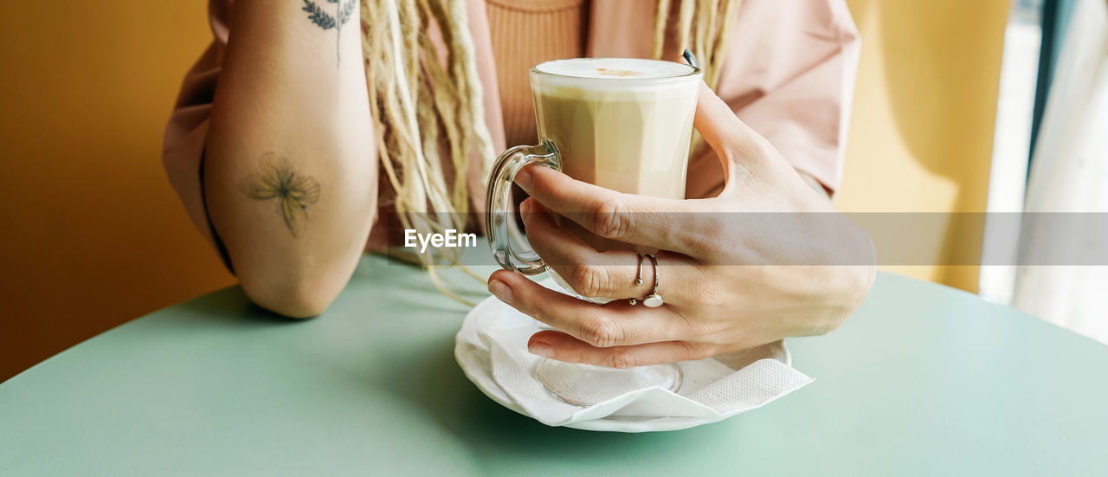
Based on this photo, what's the distance between the white napkin at (x=529, y=397) and the glass mug at (x=606, y=154)?
They're about 11.2 centimeters apart.
Compare the spot at (x=352, y=198) with the spot at (x=763, y=321): which one is closer to the camera?
It looks like the spot at (x=763, y=321) is nearer.
how far away is the white napkin at (x=529, y=397) from the camera in this shot
Approximately 35.2 centimeters.
